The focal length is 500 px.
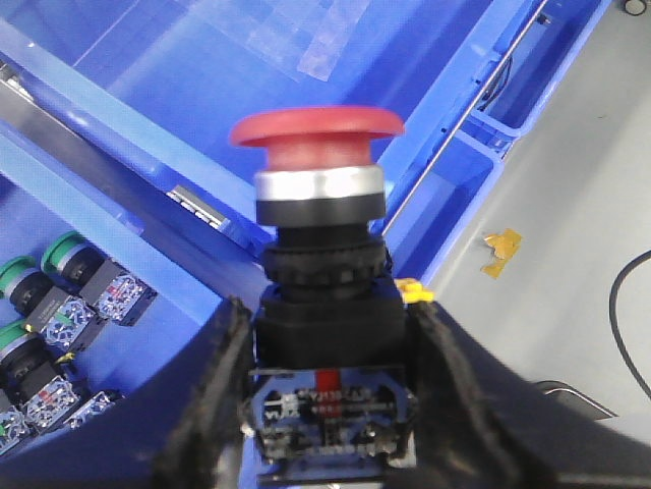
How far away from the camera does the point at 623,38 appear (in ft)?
4.553

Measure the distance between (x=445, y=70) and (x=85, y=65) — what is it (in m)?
0.324

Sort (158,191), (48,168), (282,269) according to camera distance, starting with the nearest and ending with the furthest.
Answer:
1. (282,269)
2. (48,168)
3. (158,191)

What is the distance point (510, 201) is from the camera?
125.6 centimetres

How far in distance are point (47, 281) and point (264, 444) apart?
1.057 feet

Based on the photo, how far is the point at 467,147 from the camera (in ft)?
3.104

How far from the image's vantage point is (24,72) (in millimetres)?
290

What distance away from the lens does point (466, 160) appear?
96.9 centimetres

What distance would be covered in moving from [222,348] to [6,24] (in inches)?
10.52

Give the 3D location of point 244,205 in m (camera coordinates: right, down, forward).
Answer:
(-0.040, -0.008, 0.244)

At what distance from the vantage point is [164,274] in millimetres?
230

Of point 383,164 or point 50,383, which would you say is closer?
point 383,164

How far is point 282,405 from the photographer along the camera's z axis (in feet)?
0.357

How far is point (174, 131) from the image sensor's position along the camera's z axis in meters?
0.433

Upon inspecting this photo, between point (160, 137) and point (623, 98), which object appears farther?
point (623, 98)

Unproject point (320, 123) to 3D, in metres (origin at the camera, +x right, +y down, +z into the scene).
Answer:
(-0.001, -0.019, 0.098)

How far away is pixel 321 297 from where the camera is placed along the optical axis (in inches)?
4.30

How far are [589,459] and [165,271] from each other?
19.9cm

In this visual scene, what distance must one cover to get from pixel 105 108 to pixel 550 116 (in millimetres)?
1300

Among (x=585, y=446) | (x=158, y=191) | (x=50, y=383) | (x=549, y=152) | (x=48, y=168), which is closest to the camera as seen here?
(x=585, y=446)

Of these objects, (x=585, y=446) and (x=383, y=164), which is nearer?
(x=585, y=446)

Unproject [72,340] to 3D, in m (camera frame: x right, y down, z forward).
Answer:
(-0.179, 0.084, 0.355)

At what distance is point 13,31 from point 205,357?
0.866 ft
